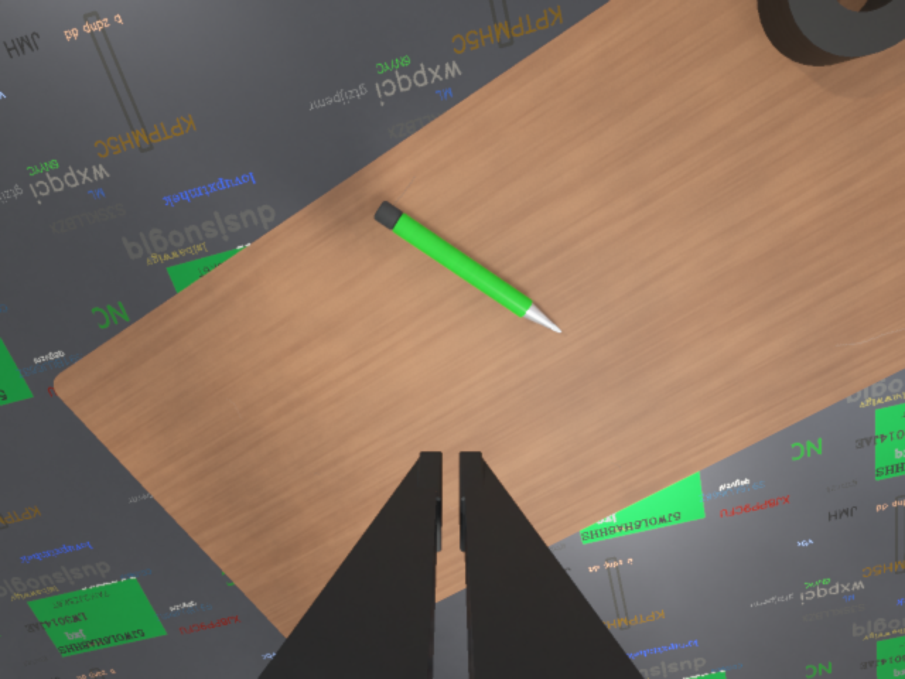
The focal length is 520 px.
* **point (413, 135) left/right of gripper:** Left.
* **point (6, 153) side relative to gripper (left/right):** Left.
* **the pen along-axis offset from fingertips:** 9.8 cm.
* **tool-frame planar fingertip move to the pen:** Right 0.4 cm, then up 4.4 cm.
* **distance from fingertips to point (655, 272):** 14.9 cm.
